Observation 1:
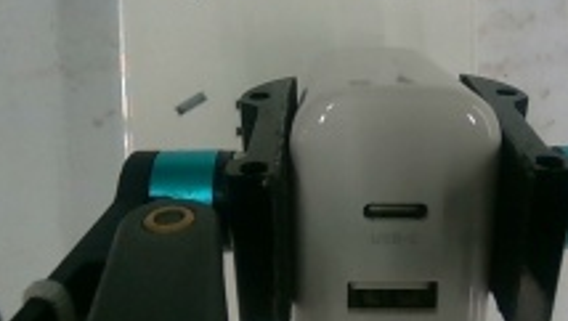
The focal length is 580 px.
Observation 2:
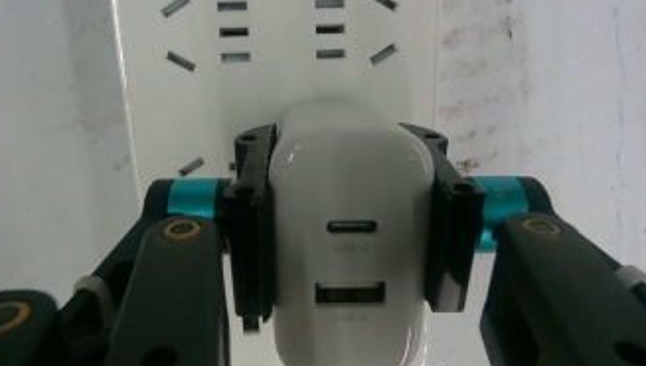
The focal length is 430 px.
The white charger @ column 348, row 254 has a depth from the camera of 7.7 cm.
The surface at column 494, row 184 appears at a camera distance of 8.0 cm.
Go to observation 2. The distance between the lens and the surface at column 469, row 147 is 15.8 cm.
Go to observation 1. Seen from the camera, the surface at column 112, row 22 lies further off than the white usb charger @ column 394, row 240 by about 7.4 cm.
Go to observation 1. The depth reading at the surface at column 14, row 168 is 17.0 cm.
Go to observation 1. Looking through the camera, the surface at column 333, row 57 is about 12.2 cm away.
